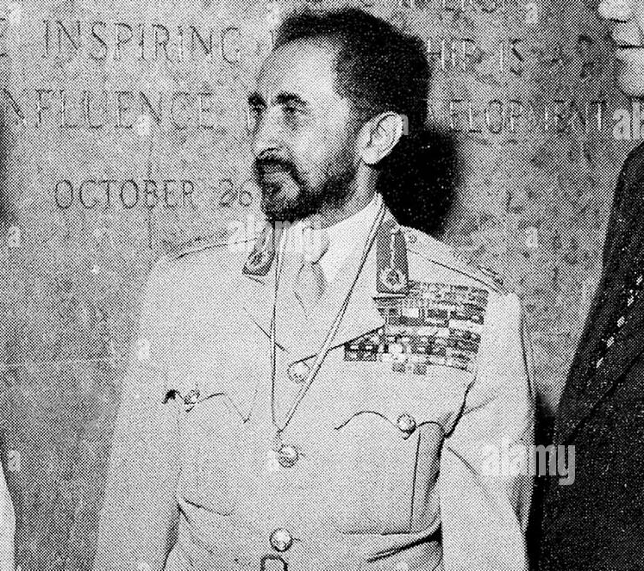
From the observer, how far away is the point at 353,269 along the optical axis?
174cm

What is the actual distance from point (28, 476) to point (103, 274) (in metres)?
0.34

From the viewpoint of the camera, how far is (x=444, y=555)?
171 cm

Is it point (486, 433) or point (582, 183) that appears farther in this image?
point (582, 183)

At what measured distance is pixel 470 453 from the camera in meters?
1.72

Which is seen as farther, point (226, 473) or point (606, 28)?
point (606, 28)

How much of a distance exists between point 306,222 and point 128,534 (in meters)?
0.54

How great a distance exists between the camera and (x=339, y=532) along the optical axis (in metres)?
1.68

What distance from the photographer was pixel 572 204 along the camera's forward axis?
203cm

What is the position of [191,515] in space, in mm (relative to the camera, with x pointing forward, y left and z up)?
(1685, 192, -339)

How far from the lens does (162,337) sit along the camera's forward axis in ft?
5.84

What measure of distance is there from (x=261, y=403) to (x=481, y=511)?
1.18ft

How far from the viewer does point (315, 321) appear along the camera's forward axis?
1730mm

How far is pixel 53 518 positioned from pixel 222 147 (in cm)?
65

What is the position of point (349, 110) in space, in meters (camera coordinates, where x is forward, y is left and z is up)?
(1.72, -0.04, 0.26)

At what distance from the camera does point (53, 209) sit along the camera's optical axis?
1.79 metres

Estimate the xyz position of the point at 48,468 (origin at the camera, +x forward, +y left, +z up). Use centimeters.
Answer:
(178, 43, -29)

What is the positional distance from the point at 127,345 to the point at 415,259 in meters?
0.48

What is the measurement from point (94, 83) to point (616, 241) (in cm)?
87

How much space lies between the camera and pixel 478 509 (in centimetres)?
171
